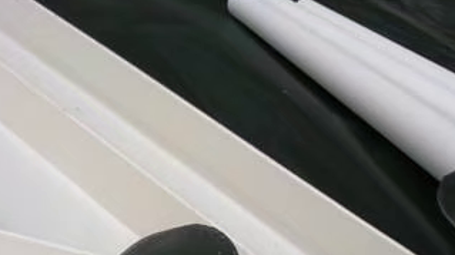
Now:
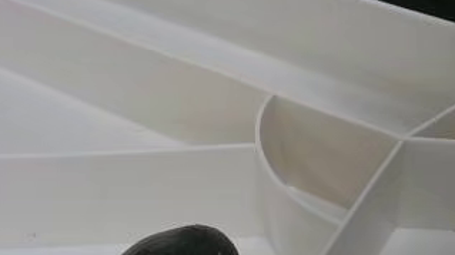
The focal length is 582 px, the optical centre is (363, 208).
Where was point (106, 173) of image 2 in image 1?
out of view
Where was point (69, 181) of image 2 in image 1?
out of view
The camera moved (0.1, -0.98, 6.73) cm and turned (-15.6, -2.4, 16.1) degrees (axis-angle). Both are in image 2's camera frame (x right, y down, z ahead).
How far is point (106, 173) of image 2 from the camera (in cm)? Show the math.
Same point in image 1: out of view, so can't triangulate
Estimated depth ≈ 14.5 cm
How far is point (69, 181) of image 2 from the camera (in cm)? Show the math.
Same point in image 1: out of view, so can't triangulate
Estimated depth ≈ 14.8 cm
